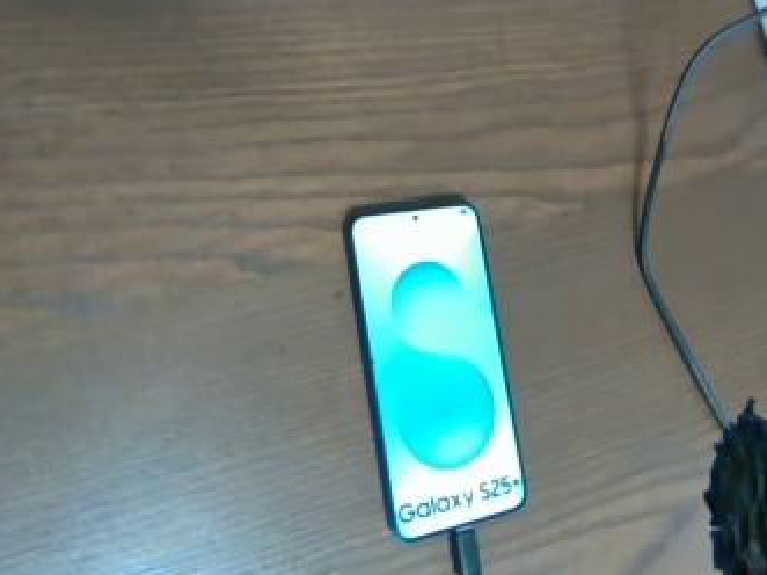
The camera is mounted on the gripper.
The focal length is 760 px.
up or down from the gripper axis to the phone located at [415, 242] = down
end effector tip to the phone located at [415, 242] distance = 0.29 meters
